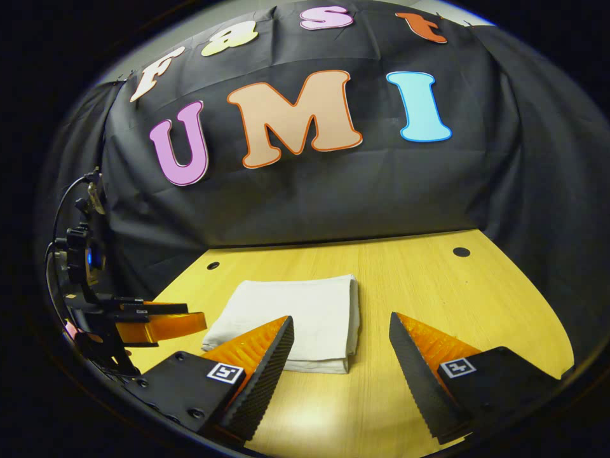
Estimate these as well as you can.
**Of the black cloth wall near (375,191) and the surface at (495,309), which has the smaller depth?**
The surface at (495,309).

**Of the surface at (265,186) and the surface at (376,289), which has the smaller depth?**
The surface at (376,289).

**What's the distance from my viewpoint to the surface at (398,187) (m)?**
0.594 metres.

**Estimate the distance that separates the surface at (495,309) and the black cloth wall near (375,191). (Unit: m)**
0.529 metres.

